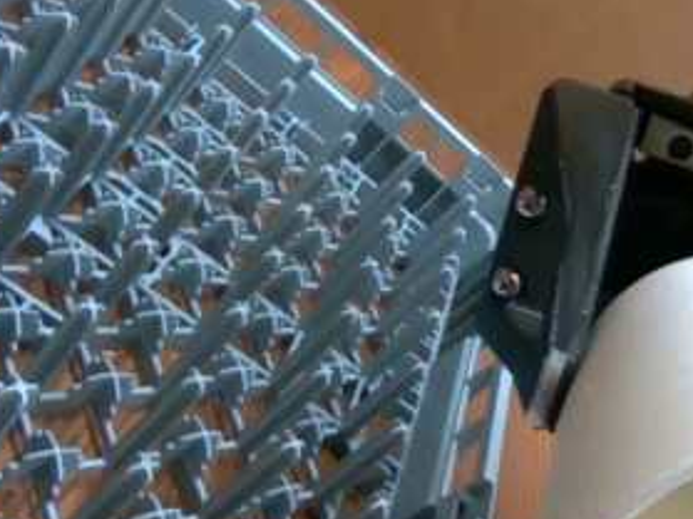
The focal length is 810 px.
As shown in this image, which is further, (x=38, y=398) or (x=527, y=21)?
(x=527, y=21)

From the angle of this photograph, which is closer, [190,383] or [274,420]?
[190,383]

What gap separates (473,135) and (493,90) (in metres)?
0.057

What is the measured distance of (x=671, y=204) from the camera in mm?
185

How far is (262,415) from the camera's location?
468 mm

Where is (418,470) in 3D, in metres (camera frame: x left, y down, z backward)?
(-0.044, 0.129, -0.490)

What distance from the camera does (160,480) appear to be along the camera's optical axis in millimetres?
426

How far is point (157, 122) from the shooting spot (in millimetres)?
602

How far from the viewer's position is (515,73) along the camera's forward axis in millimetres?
899

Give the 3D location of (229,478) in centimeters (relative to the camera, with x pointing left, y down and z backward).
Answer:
(6.2, 11.9, -45.3)

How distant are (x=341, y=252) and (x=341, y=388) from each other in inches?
4.96

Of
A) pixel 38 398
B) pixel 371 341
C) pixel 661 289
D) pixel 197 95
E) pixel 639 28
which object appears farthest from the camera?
pixel 639 28

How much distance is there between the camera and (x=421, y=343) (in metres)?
0.586

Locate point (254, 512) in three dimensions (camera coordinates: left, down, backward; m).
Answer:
(0.048, 0.135, -0.439)

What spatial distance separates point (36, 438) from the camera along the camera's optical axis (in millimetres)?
390

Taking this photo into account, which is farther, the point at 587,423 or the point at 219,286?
the point at 219,286

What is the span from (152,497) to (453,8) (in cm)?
64.9

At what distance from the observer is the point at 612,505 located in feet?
0.233

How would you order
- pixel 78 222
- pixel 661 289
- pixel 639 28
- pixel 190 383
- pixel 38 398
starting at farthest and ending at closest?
pixel 639 28, pixel 78 222, pixel 38 398, pixel 190 383, pixel 661 289

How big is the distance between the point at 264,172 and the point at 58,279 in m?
0.206

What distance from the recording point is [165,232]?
0.524 metres

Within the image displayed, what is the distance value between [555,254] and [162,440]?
1.086 feet
